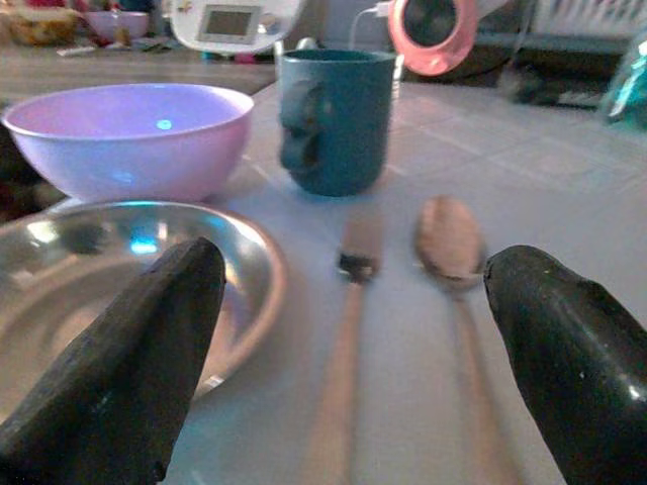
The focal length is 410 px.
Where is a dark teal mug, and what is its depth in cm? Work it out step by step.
Position in the image: (336, 91)
Edges: (281, 120), (387, 125)
Apparent size = √((387 - 281)² + (125 - 120)²) = 106 px
True size ≈ 6.8 cm
Depth = focal length × true size / apparent size = 410 × 6.8 / 106 = 26.3 cm
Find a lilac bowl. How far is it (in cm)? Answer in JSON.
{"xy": [124, 140], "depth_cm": 20.0}
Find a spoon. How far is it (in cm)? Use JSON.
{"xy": [450, 247], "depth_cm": 21.3}
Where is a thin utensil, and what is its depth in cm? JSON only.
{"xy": [329, 455], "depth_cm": 12.3}
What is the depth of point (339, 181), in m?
0.274
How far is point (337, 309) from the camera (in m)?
0.179
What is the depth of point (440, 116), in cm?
46.7
